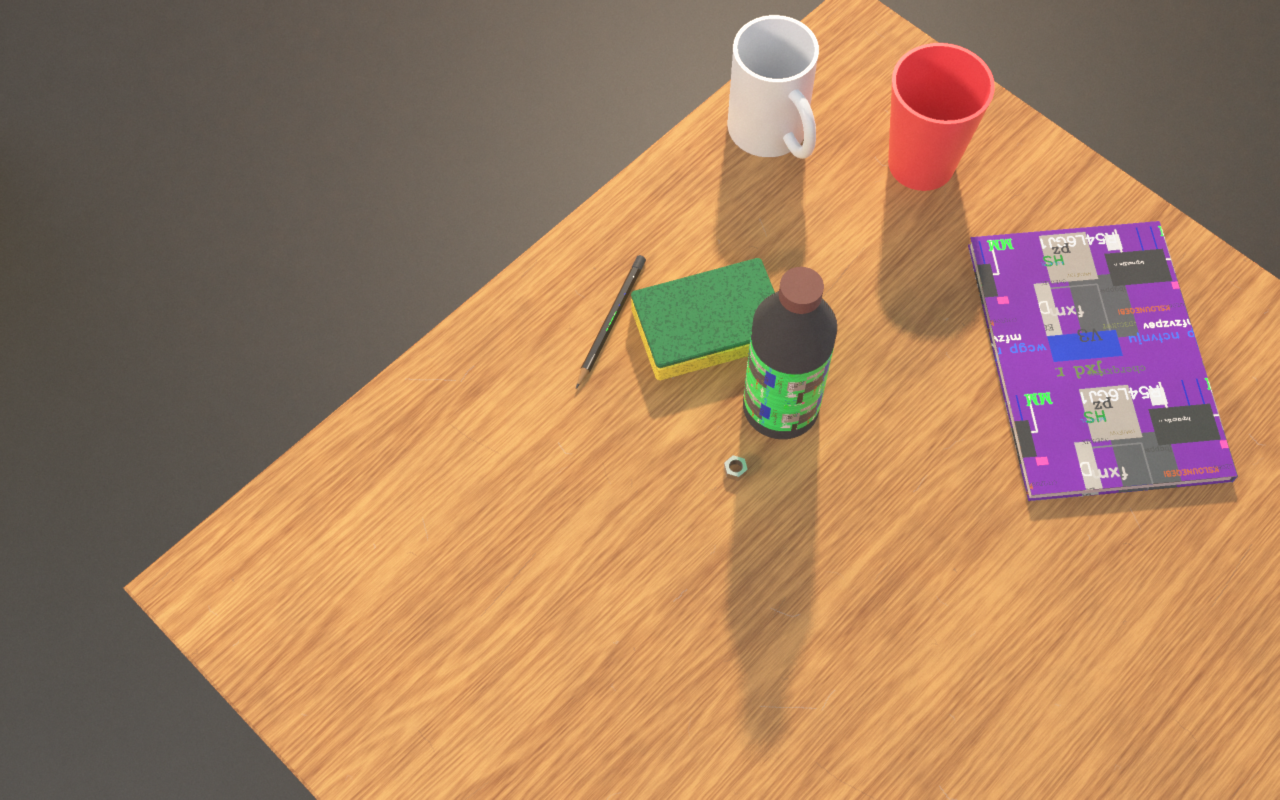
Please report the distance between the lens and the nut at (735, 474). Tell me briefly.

Estimated at 1.15 m.

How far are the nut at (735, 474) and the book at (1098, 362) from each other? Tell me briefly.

It's about 0.30 m.

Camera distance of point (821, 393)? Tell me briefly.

1.14 m from the camera.

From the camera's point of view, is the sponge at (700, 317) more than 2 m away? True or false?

false

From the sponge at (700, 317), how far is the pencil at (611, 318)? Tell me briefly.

Close to 0.07 m.

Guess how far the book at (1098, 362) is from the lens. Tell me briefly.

About 1.19 m from the camera.

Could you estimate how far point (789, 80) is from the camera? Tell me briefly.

Point (789, 80) sits about 1.21 m away.

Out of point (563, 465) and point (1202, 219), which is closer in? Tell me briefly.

I'd say point (563, 465).

